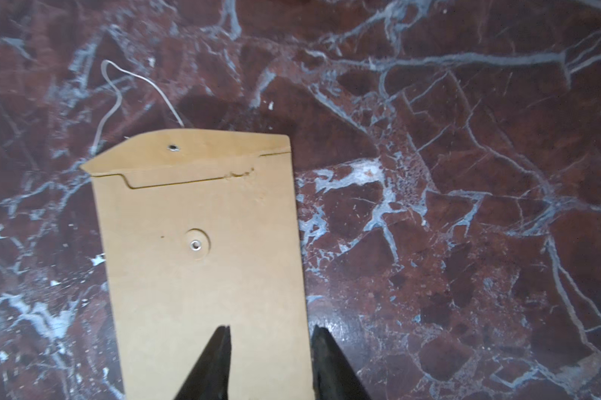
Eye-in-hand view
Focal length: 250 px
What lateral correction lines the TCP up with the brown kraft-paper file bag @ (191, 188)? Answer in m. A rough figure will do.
Close to 0.07 meters left.
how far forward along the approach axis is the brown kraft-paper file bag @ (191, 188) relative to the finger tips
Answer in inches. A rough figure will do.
Close to 5 inches.
